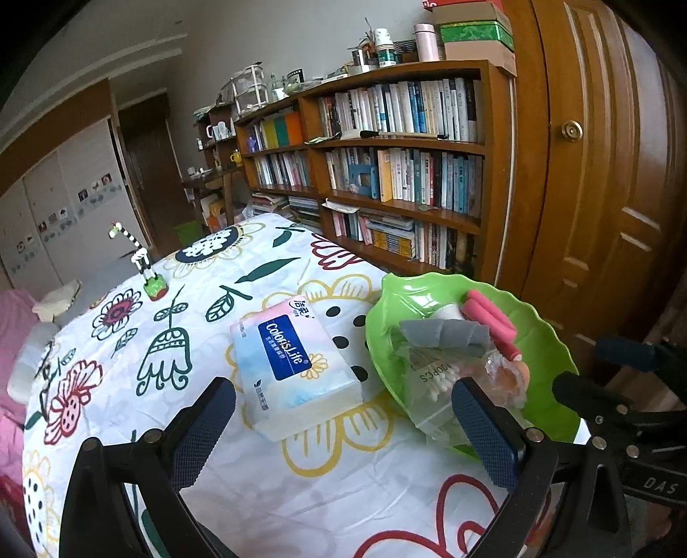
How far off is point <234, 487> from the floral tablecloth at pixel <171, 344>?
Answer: 224 millimetres
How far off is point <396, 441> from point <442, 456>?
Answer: 41 millimetres
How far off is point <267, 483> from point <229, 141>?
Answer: 2430 millimetres
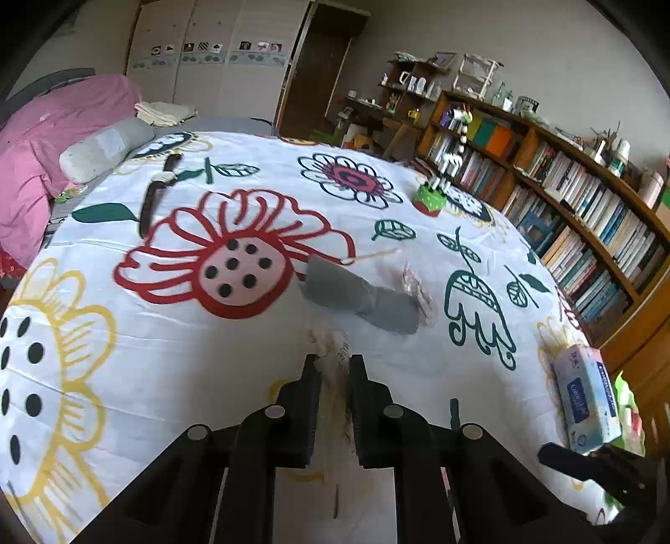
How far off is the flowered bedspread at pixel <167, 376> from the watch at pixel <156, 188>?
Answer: 189 millimetres
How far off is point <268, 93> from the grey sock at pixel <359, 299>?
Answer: 3492 millimetres
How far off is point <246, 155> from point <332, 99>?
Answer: 4980 millimetres
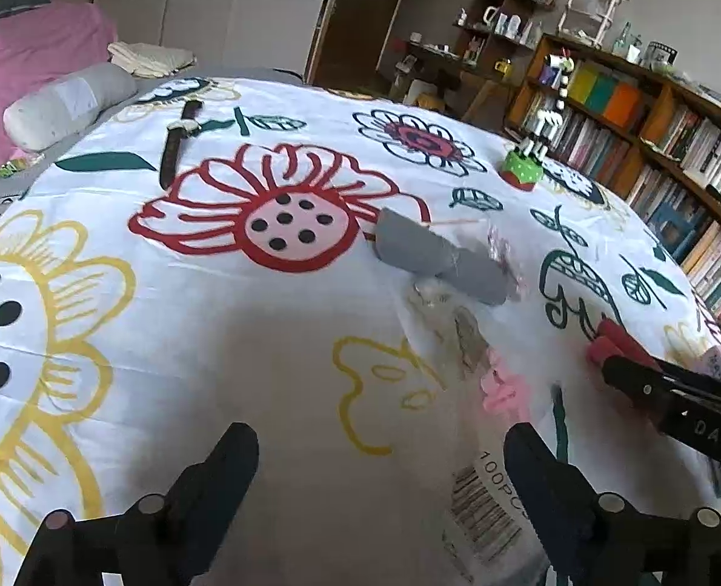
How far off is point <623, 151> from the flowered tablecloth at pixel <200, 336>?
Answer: 1442 millimetres
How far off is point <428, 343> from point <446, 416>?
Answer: 41 millimetres
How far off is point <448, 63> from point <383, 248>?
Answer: 1960 millimetres
